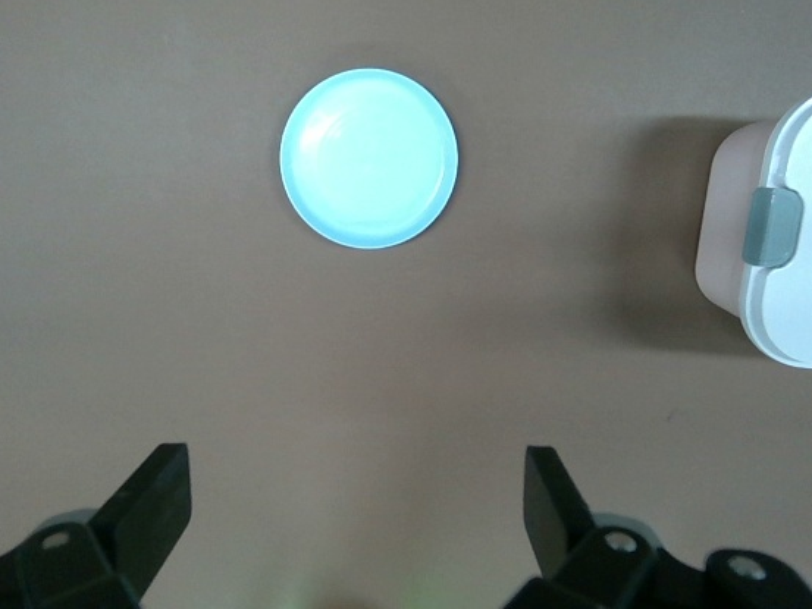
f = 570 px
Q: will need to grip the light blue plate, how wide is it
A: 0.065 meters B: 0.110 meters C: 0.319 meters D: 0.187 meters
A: D
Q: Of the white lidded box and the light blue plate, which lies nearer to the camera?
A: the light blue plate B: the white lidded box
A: B
